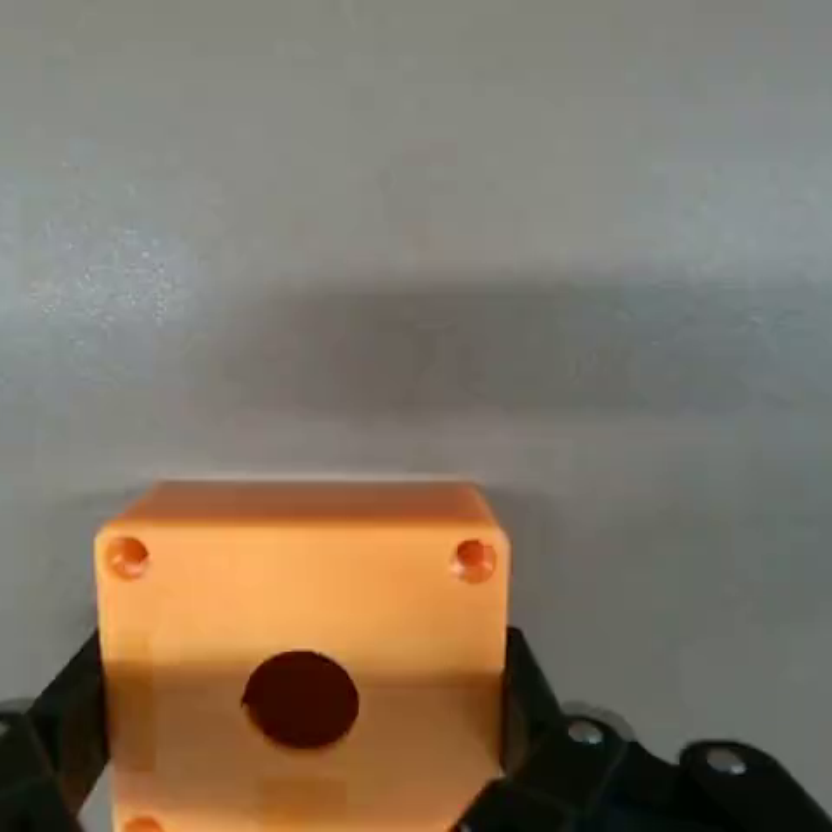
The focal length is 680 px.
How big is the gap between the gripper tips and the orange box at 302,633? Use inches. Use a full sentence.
The orange box at 302,633 is located 1.4 inches from the end effector's fingertips.
